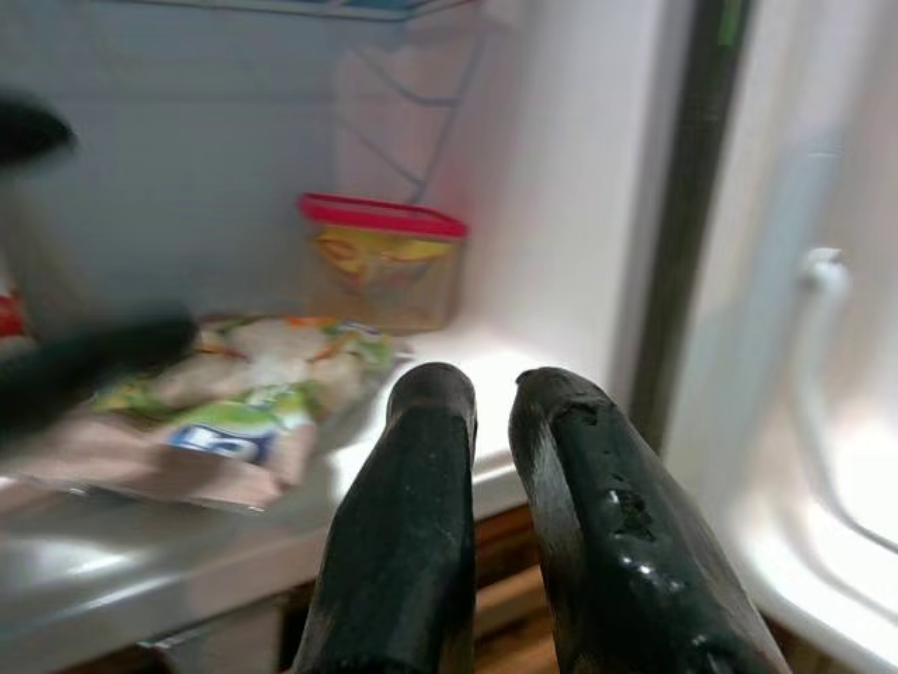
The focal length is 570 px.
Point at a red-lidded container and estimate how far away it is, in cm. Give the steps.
Pixel: (382, 267)
Opposite edges: (310, 256), (456, 276)
Apparent size = √((456 - 310)² + (276 - 256)²) = 147 px
Physical size ≈ 9.8 cm
Distance from the camera = focal length · physical size / apparent size = 570 · 9.8 / 147 = 38.0 cm
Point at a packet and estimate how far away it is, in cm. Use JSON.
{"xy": [216, 428], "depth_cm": 22.2}
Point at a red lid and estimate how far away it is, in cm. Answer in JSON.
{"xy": [362, 214], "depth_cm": 34.8}
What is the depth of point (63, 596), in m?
0.18
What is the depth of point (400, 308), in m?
0.35
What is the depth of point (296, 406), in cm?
24.2
